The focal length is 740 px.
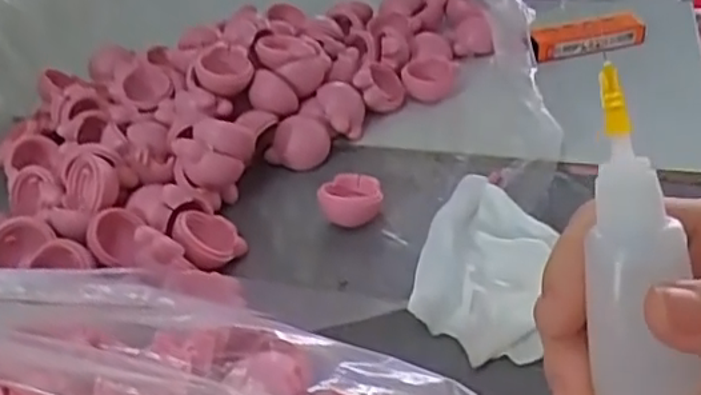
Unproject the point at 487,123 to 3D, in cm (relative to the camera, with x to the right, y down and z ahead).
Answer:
(7.4, -4.0, 40.3)

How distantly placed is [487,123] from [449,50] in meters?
0.068

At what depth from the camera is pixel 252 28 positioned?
402 millimetres

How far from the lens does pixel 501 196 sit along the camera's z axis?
332 mm

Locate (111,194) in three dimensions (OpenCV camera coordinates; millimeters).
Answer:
(-109, -2, 337)

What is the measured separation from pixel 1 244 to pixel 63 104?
112mm

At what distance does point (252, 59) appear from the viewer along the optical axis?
396 millimetres

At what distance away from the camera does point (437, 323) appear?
0.929 ft

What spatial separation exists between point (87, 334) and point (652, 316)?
0.174 m

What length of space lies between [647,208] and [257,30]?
263 millimetres

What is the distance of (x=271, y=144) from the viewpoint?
0.381m

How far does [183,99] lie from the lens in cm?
38.6

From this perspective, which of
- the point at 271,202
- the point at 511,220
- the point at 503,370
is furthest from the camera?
the point at 271,202

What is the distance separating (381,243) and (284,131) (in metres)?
0.085

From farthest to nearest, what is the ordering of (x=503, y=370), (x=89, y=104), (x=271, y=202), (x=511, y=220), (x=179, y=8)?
(x=179, y=8), (x=89, y=104), (x=271, y=202), (x=511, y=220), (x=503, y=370)

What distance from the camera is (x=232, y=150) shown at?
1.128ft

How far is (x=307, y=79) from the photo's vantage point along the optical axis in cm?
39.3

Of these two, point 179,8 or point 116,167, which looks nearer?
point 116,167

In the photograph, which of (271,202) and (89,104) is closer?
(271,202)

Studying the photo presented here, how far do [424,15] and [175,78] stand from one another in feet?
0.515

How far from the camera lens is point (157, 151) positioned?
370 millimetres

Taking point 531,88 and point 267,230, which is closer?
point 267,230

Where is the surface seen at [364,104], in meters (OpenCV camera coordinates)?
(0.007, -0.049, 0.394)
